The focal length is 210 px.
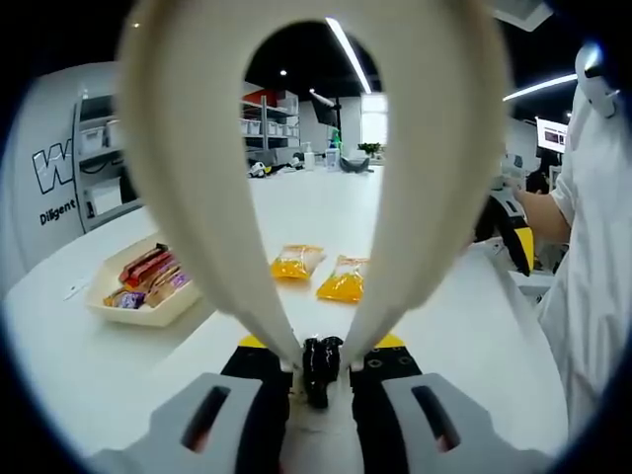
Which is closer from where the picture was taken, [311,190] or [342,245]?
[342,245]

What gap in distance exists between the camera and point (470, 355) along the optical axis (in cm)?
10.2

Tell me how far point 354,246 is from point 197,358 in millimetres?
222

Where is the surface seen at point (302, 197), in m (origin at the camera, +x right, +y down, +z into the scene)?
(-0.050, -0.107, 0.571)

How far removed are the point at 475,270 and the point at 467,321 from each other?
9.6cm

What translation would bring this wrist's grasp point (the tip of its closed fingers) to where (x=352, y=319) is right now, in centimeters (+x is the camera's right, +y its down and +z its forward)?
(2.7, 1.6, 3.0)

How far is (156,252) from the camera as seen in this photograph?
223mm

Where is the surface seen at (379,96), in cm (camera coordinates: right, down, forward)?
(139.3, -328.5, 397.5)

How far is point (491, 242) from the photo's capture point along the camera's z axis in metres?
0.238

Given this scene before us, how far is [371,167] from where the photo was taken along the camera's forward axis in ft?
4.441

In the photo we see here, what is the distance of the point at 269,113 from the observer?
336.5cm

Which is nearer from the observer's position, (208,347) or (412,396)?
(412,396)

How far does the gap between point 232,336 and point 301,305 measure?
2.54 inches

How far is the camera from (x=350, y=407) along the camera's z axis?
86 mm

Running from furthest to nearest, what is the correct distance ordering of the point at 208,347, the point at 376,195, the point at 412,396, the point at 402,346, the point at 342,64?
the point at 342,64
the point at 376,195
the point at 208,347
the point at 402,346
the point at 412,396

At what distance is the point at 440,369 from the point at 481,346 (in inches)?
1.71

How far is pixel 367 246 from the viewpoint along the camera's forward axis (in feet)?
0.892

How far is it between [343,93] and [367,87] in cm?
61.2

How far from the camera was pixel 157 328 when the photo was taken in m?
0.129

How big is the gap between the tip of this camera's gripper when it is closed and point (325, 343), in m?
0.018

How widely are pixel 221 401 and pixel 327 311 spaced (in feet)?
0.408

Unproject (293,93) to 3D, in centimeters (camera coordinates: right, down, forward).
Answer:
(-62.7, -332.5, 402.4)

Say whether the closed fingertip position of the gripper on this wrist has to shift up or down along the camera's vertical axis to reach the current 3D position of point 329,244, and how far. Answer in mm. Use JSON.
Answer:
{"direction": "up", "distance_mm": 39}

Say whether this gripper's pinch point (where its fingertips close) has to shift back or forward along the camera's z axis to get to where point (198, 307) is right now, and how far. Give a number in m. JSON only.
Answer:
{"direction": "forward", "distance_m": 0.038}

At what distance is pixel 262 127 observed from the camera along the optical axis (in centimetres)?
307.5

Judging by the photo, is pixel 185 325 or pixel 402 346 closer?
pixel 402 346

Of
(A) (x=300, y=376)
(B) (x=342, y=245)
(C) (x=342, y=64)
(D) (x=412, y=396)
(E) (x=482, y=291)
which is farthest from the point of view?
(C) (x=342, y=64)
